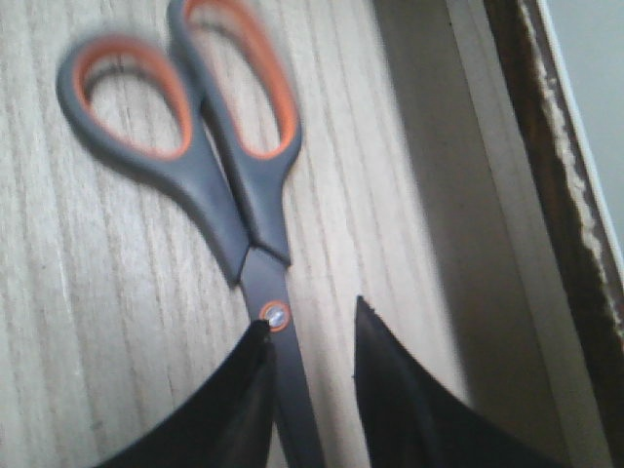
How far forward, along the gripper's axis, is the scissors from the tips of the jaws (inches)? approximately 3.0 in
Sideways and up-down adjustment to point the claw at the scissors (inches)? left: 1.2 in, up: 0.4 in
